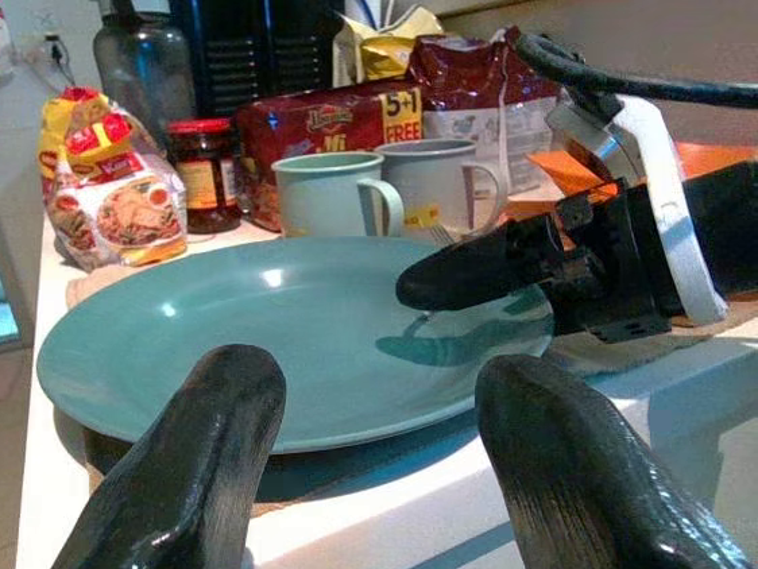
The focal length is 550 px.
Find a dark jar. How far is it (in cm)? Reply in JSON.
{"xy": [201, 142], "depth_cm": 51.7}
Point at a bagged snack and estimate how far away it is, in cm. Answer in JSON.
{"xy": [115, 198], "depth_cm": 44.0}
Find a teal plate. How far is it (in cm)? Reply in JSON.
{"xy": [375, 370], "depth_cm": 25.1}
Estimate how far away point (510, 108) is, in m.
0.57
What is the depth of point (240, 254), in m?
0.35
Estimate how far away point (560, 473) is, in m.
0.07
